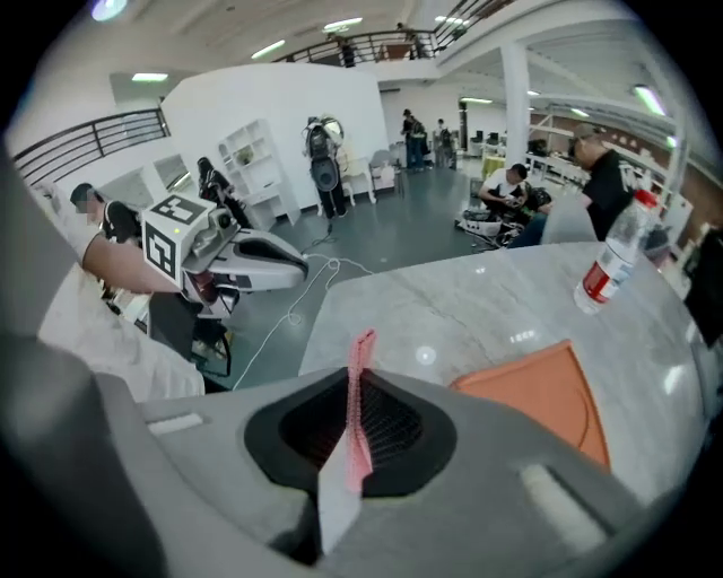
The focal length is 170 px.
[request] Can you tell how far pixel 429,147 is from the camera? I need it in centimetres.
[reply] approx. 350.2 centimetres
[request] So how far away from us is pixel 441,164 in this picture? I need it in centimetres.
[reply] approx. 361.8 centimetres
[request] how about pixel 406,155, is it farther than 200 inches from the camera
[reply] no
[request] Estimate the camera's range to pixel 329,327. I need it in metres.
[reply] approx. 0.291 metres
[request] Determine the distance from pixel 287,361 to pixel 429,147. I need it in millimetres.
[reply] approx. 5303 millimetres
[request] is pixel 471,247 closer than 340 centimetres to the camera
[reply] yes
